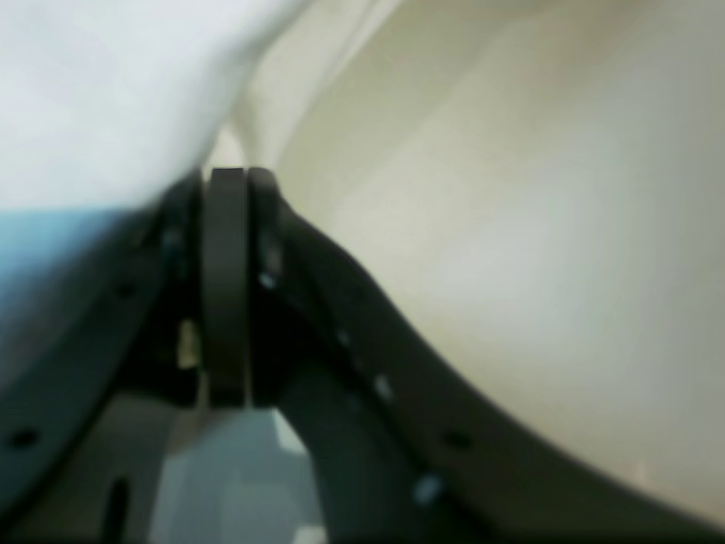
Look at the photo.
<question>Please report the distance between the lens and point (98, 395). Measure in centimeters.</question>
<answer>6.1 cm.</answer>
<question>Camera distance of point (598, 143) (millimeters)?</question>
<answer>149 mm.</answer>
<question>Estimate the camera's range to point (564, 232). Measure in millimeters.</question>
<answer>149 mm.</answer>
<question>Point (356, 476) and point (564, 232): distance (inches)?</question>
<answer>3.8 in.</answer>
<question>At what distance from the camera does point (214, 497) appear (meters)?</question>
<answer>0.135 m.</answer>
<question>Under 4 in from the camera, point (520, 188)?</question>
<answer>No.</answer>
